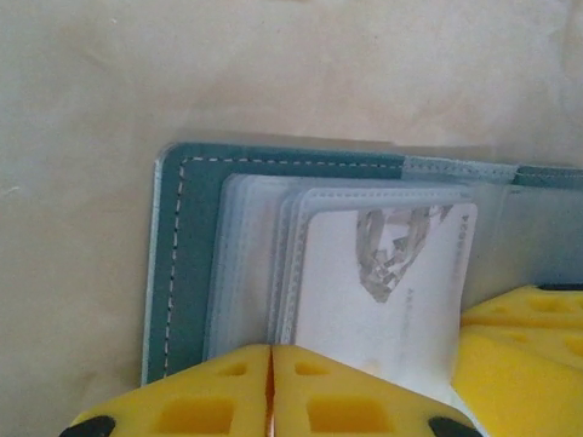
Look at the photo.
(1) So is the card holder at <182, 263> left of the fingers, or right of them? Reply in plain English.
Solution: Compared with the jaws, the card holder at <182, 263> is off to the left.
